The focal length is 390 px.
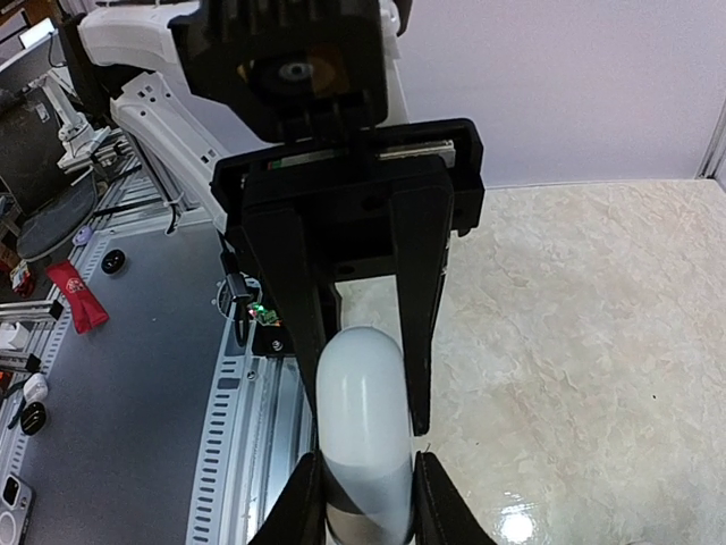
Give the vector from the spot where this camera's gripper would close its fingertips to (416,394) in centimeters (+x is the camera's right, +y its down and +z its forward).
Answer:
(1.5, -1.3, 2.6)

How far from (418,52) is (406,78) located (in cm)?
4.1

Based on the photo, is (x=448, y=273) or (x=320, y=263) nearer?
(x=320, y=263)

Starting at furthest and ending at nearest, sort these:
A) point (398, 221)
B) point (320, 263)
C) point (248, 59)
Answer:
point (320, 263)
point (398, 221)
point (248, 59)

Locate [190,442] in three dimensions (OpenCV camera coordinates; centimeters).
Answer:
(-19.8, 19.4, 37.9)

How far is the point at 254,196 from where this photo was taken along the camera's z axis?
0.126 metres

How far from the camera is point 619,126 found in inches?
19.83

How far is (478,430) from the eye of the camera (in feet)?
1.135

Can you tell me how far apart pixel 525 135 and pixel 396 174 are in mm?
507

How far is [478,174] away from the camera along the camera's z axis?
139mm

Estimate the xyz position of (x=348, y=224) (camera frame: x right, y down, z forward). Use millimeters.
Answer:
(-6, -18, 150)

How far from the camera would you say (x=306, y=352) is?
4.64 inches

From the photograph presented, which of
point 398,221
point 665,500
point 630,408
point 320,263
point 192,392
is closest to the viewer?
point 398,221

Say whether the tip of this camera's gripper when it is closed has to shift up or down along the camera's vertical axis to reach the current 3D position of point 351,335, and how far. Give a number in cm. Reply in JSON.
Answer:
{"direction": "up", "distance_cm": 3.5}

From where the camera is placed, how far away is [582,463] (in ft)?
0.986

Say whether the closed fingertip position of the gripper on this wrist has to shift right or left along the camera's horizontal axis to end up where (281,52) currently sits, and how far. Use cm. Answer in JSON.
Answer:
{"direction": "left", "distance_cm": 1.7}

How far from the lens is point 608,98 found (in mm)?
470

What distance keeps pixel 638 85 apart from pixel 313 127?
612mm

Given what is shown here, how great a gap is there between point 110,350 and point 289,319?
51.4cm

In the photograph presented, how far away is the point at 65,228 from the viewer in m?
1.383

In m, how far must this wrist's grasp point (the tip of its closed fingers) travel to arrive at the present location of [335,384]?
0.026

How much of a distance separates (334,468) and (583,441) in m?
0.341

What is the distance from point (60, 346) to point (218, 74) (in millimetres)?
669

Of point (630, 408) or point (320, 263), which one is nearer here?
point (320, 263)

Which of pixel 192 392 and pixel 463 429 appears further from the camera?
pixel 192 392

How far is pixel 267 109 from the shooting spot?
81 millimetres

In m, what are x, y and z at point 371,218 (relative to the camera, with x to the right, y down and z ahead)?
(0.003, -0.020, 0.148)
